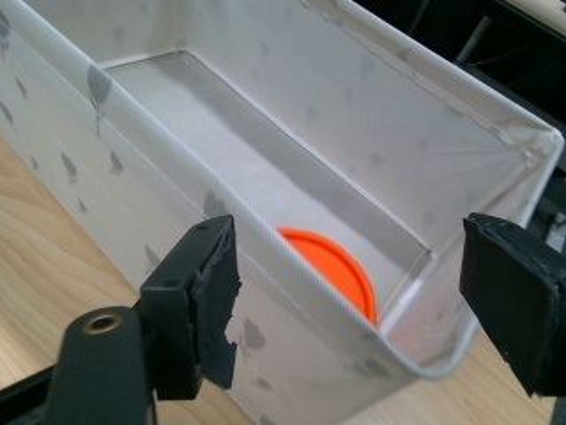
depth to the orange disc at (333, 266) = 34.0 centimetres.
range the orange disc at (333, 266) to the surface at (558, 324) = 27.8 centimetres.
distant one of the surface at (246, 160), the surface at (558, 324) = The surface at (246, 160).
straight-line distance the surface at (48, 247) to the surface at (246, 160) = 21.7 centimetres.
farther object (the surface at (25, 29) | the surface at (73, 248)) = The surface at (73, 248).
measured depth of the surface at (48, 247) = 34.6 centimetres.
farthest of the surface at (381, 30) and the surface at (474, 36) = The surface at (474, 36).
